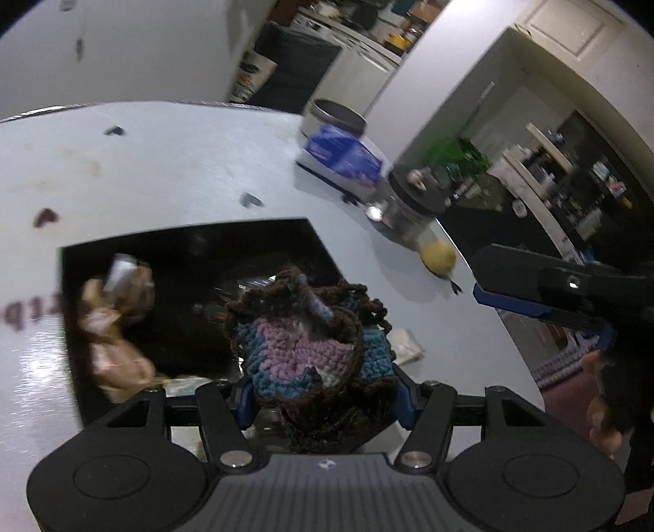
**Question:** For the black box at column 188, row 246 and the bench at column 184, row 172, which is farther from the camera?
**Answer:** bench

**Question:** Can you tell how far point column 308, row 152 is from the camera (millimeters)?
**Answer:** 409

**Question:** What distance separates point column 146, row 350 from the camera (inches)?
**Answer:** 7

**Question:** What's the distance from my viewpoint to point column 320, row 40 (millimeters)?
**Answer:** 942

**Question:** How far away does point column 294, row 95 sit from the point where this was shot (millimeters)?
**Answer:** 1139

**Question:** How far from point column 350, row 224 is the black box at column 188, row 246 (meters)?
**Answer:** 0.25

